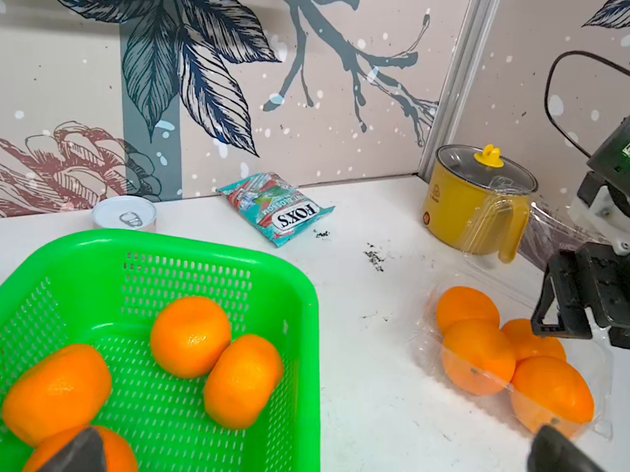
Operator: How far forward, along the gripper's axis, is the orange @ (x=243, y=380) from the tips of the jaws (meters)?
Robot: 0.193
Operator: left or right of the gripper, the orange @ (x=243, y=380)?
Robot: left
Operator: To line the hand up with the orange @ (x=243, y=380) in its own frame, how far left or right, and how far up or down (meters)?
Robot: 0.059 to the left, then 0.195 down
